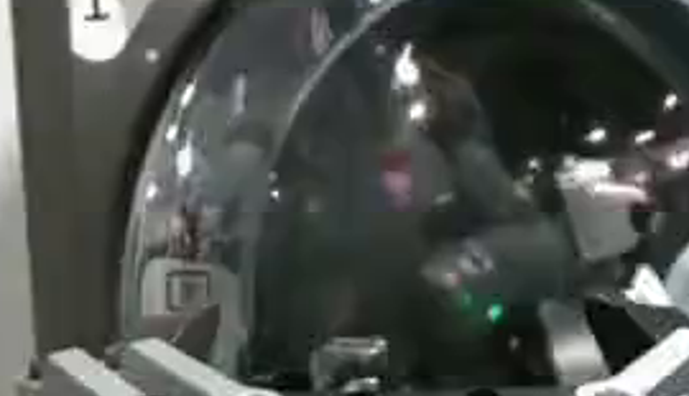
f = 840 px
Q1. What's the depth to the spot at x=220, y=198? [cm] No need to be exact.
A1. 54

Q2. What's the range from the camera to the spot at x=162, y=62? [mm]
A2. 561

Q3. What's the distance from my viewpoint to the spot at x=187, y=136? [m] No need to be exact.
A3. 0.54

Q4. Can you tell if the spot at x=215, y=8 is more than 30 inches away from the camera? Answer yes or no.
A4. no

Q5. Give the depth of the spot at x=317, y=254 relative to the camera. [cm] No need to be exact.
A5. 58

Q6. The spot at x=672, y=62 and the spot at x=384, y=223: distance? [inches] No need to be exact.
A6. 9

